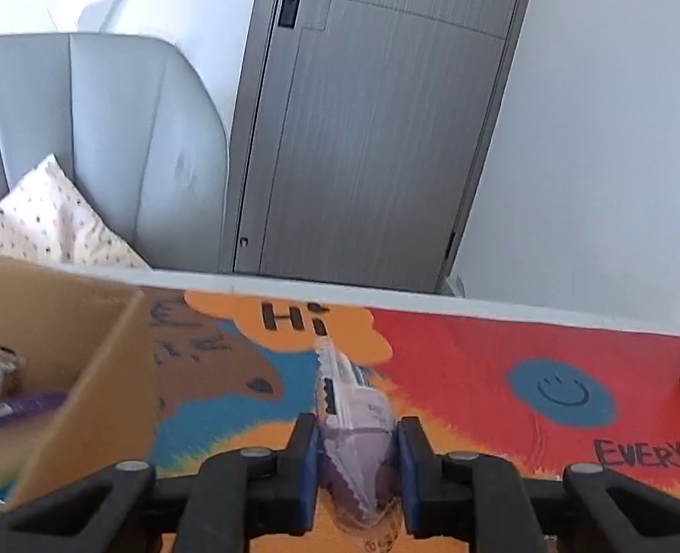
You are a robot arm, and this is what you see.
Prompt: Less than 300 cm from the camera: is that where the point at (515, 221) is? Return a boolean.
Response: True

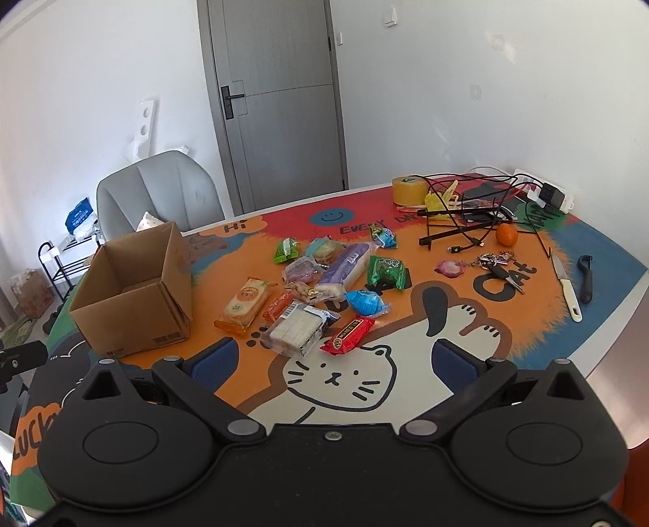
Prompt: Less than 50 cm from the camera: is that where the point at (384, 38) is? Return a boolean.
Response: False

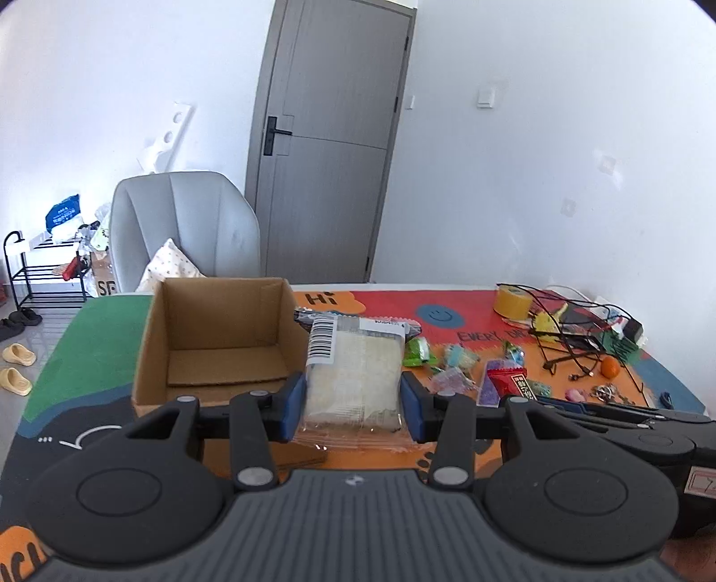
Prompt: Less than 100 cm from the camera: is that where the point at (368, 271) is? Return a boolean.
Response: False

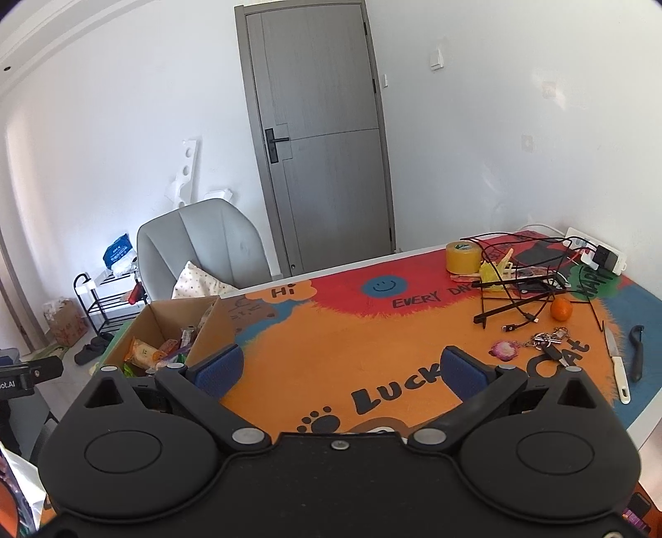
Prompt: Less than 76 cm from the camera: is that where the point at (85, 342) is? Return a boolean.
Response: False

